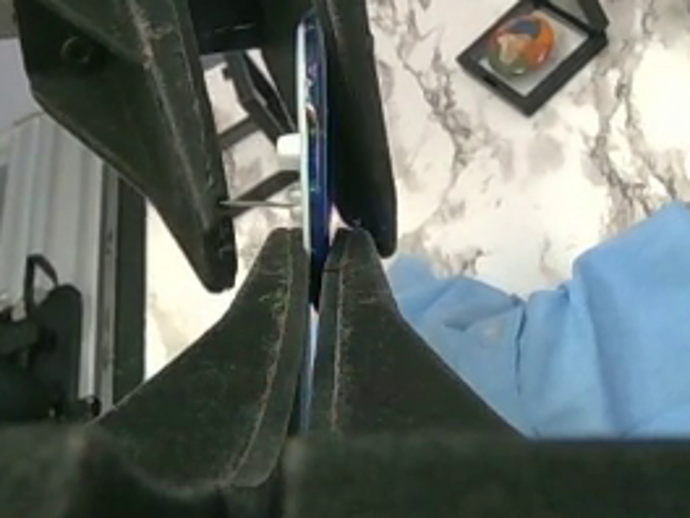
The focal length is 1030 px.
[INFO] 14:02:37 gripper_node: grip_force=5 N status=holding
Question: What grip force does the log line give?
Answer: The log line gives a grip force of 5 N.

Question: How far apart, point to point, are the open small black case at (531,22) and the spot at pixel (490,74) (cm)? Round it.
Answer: About 4 centimetres.

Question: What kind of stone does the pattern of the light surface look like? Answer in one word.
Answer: Marble

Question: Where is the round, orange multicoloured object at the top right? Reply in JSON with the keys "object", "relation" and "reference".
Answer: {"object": "round orange multicoloured object", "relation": "in", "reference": "black square case"}

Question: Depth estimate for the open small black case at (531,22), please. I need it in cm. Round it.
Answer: 62 centimetres from the camera.

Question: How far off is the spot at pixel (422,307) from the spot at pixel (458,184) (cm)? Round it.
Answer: Just about 16 centimetres.

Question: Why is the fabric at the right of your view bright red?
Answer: The fabric at the right isn't red; it's light blue.

